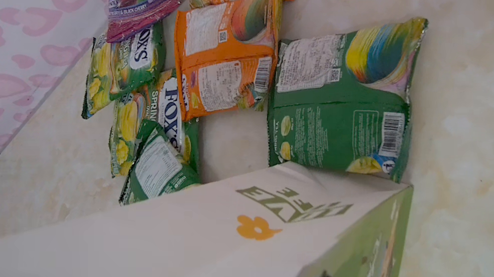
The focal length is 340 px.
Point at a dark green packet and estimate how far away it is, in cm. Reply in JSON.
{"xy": [338, 118], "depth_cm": 29.1}
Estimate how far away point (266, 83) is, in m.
0.352
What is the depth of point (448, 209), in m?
0.278
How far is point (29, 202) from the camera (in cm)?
64.2
